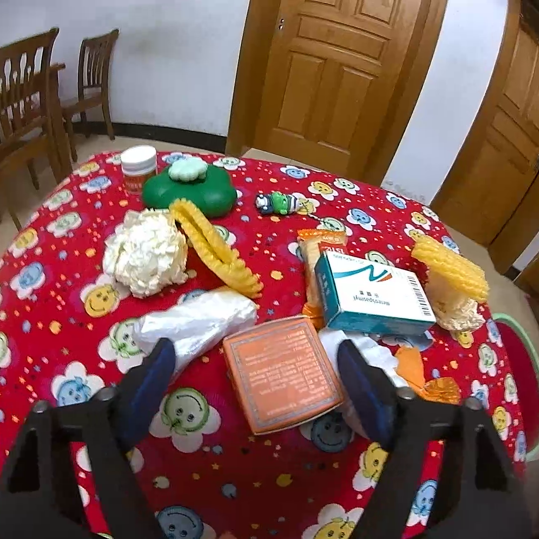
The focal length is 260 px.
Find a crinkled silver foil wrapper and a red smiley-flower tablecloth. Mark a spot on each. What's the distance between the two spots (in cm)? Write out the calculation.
Crinkled silver foil wrapper: at (197, 322), depth ≈ 13.6 cm
Red smiley-flower tablecloth: at (54, 331), depth ≈ 13.4 cm
Gap across the image ≈ 11.2 cm
Depth gap = 13.6 - 13.4 = 0.2 cm
Straight-line distance = √(gap across the image² + depth gap²) = √(11.2² + 0.2²) = 11.2 cm
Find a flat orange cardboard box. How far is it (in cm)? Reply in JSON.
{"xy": [282, 375], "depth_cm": 10.6}
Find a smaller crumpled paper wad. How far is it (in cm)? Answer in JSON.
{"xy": [459, 311], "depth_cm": 17.1}
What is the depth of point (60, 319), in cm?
14.2
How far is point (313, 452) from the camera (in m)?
0.12
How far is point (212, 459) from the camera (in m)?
0.11
